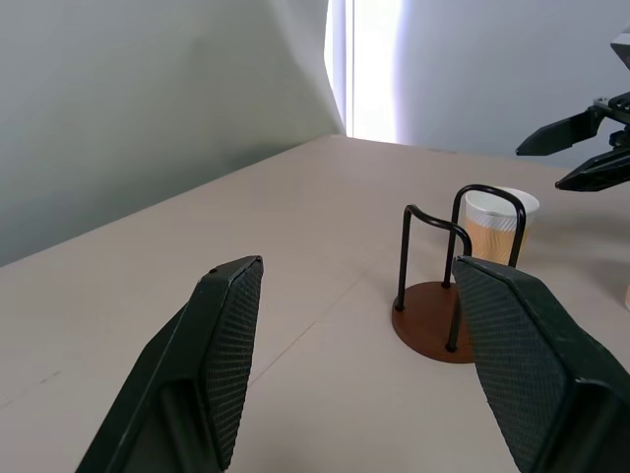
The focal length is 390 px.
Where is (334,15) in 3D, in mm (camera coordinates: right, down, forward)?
(43, -543, 929)

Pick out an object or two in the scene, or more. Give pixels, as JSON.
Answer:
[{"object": "holder", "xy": [439, 314]}]

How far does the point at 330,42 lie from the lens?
0.940 meters

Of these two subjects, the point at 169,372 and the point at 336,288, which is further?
the point at 336,288

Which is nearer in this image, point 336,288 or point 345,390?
point 345,390

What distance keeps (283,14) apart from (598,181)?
0.731 metres

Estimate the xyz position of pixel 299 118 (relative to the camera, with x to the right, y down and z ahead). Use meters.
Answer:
(-0.039, -0.285, 0.915)

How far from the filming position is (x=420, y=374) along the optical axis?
12.26 inches

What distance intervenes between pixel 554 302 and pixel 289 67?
0.888 meters

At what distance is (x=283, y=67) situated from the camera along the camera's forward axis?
848 mm

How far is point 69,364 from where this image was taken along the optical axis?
353 millimetres

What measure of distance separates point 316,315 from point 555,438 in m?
0.328

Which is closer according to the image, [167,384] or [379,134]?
[167,384]

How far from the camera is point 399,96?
0.968 metres

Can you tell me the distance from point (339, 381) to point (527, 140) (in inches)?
11.55

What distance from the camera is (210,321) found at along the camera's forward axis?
0.224 feet

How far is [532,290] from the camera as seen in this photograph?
0.243 feet

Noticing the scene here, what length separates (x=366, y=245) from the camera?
48.7 cm
